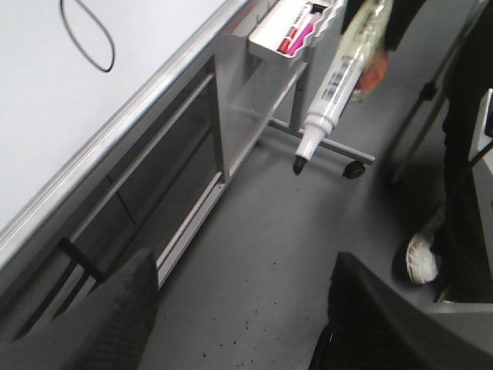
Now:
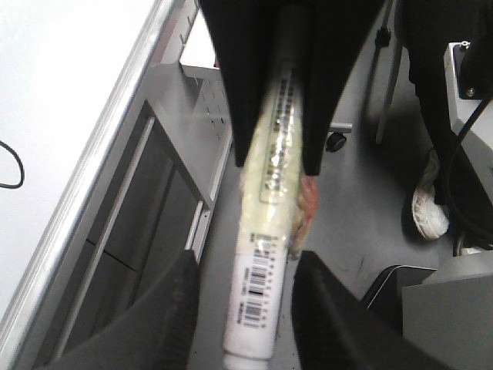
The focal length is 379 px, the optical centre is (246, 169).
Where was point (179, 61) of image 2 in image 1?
[247, 37]
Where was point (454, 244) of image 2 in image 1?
[437, 295]
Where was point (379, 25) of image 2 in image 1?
[429, 79]
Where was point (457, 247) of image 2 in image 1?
[439, 297]
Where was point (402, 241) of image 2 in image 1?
[388, 278]
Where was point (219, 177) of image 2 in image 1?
[243, 157]
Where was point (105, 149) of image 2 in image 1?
[176, 73]
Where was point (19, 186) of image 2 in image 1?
[107, 72]
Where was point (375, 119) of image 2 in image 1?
[397, 161]
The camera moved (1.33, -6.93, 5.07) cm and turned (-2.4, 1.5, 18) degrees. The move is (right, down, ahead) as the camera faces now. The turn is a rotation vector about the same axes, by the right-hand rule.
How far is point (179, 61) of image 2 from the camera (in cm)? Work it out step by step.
Match in image 1: (247, 37)
Lens distortion: small
Without the rotation = (247, 37) rotated by (2.4, -1.5, -18) degrees = (193, 27)
Shift in y = 27 - 61 = -34 px
Pixels from centre = 27 - 169 = -142 px
Depth = (focal length * move down - pixels from centre * move ahead) / shift = (379 * (-6.93) - (-142) * 5.07) / (-34) = (-2626.47 - (-719.94)) / (-34) = -1906.53 / (-34) = 56.1 cm
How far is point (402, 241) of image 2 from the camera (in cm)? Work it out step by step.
Match in image 1: (388, 278)
Lens distortion: small
Without the rotation = (388, 278) rotated by (2.4, -1.5, -18) degrees = (399, 214)
Shift in y = 214 - 241 = -27 px
Pixels from centre = 214 - 169 = 45 px
Depth = (focal length * move down - pixels from centre * move ahead) / shift = (379 * (-6.93) - 45 * 5.07) / (-27) = (-2626.47 - 228.15) / (-27) = -2854.62 / (-27) = 105.7 cm
